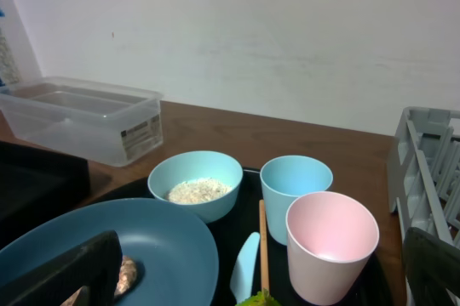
Teleop here — fingers closer to the stick or the light-blue cup at (295, 175)?
the stick
